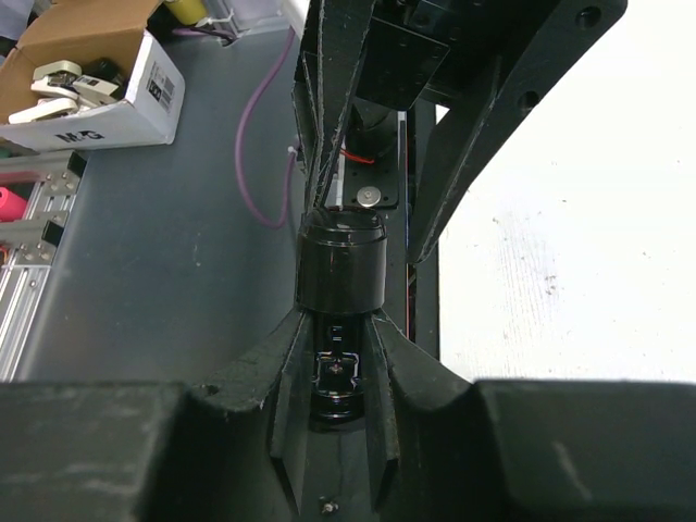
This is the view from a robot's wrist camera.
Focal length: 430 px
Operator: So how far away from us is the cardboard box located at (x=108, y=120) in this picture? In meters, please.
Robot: About 0.58m
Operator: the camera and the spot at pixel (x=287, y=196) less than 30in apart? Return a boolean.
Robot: True
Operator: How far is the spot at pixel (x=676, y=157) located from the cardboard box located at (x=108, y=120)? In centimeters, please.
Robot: About 71cm
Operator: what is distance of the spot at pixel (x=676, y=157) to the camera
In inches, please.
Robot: About 19in
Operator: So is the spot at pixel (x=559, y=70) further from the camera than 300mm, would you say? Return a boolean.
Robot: False
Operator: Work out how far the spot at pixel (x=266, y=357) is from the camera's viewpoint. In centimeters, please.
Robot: About 9cm
